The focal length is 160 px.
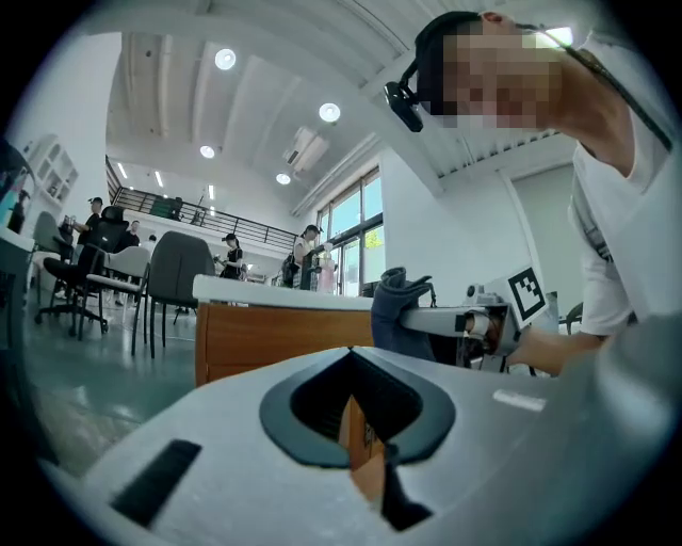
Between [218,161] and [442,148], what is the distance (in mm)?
7677

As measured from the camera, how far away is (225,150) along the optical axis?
14.838 ft

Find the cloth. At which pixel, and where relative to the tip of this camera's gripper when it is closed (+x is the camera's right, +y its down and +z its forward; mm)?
(395,316), offset (50, -1, 68)

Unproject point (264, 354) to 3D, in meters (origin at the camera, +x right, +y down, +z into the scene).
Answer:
(-0.101, 0.104, 0.175)

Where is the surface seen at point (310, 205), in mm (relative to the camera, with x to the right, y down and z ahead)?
(-1494, -2811, 6515)

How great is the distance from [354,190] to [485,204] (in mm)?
3965

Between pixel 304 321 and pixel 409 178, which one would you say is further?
pixel 409 178

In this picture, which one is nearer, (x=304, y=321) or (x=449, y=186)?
(x=304, y=321)

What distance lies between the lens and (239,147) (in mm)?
4544

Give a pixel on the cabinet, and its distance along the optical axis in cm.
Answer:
[266,341], 18.0 cm

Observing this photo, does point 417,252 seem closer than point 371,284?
No

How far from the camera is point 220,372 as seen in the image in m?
0.14

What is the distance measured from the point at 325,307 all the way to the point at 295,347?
0.07 m

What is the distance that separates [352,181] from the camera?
4929 millimetres

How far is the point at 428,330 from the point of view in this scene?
168mm

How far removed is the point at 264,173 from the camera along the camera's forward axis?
587.4 cm

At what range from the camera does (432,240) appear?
8.167 ft

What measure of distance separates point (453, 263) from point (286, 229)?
6.53 meters

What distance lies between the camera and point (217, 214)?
200.56 inches
